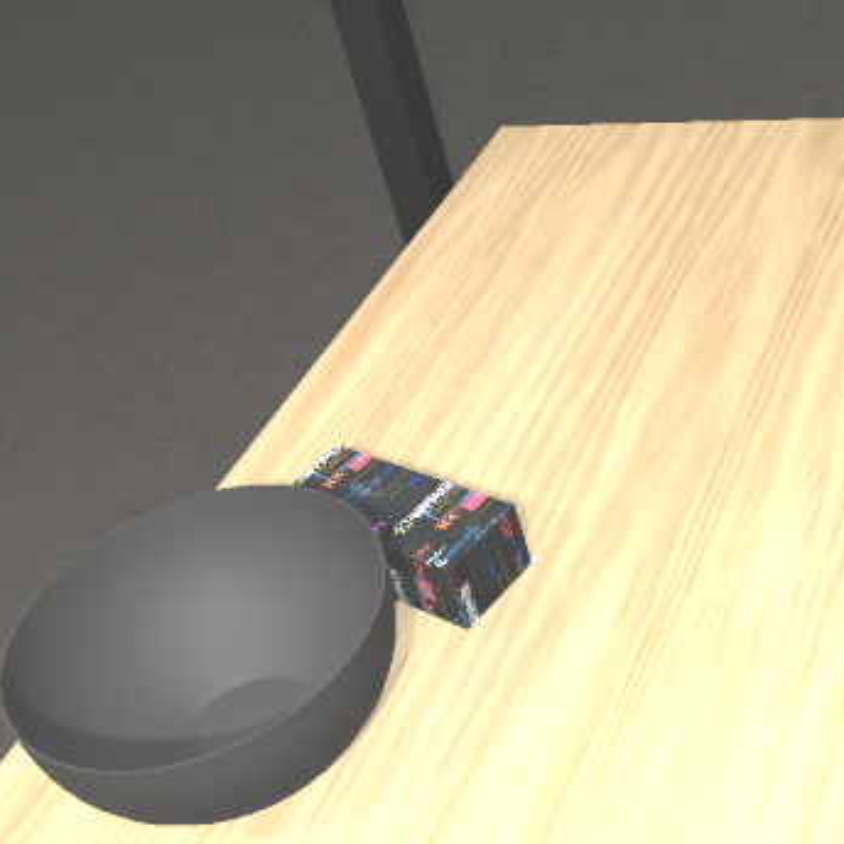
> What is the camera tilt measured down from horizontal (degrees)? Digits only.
34
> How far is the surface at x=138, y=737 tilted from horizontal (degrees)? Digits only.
39
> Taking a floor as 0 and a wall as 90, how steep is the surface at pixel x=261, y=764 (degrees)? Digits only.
83
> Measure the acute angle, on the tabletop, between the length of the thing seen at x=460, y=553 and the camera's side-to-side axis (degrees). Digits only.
41
